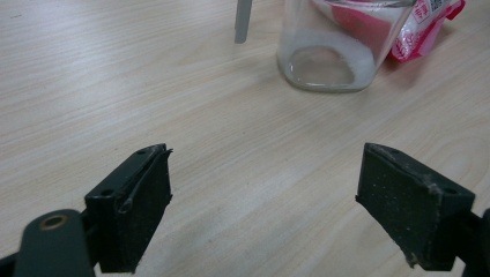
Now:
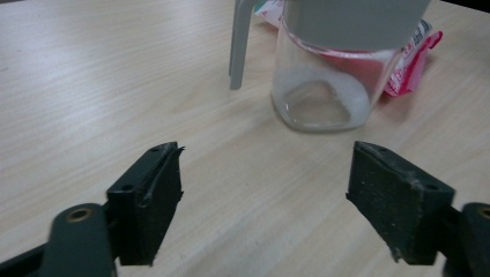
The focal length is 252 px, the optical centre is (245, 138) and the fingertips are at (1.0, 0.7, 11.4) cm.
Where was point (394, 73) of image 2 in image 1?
[405, 37]
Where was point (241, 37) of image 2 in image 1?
out of view
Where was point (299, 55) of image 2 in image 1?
[308, 18]
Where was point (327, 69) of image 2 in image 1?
[335, 34]
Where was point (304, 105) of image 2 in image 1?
[309, 66]
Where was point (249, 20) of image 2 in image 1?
out of view
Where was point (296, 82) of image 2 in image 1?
[302, 44]
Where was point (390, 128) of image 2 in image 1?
[394, 93]
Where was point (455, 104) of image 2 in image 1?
[467, 75]
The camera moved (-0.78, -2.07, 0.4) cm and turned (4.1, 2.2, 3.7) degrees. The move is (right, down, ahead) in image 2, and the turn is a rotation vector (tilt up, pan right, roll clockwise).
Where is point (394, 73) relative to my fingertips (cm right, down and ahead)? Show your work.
In image 1: (405, 37)
Lens distortion: small
With the camera's turn undone = (405, 37) rotated by (-4.1, -2.2, -3.7) degrees = (382, 50)
Parallax in y = 50 - 73 = -23 px
Pixels from centre = 50 - 138 = -88 px
Depth = (focal length × move down - pixels from centre × move ahead) / parallax = (252 × (-2.07) - (-88) × 0.4) / (-23) = (-521.64 - (-35.2)) / (-23) = -486.44 / (-23) = 21.1 cm
Right of the camera ≈ 12.6 cm
Down from the camera ≈ -5.6 cm
Offset = (right, down, depth) - fingertips = (12.6, -5.6, 21.1) - (1.0, 0.7, 11.4) = (11.6, -6.3, 9.7) cm
Would the fingertips close on that exact spot? no
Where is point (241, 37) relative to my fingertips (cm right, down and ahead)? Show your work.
In image 1: out of view, so can't triangulate
Depth ≈ 15.1 cm
Right of the camera = (x - centre x) × depth / focal length = (241 - 245) × 15.1 / 252 = -0.2 cm
Down from the camera = (y - centre y) × depth / focal length = (37 - 138) × 15.1 / 252 = -6.1 cm
Offset = (right, down, depth) - fingertips = (-0.2, -6.1, 15.1) - (1.0, 0.7, 11.4) = (-1.2, -6.8, 3.7) cm
Would the fingertips close on that exact spot? no
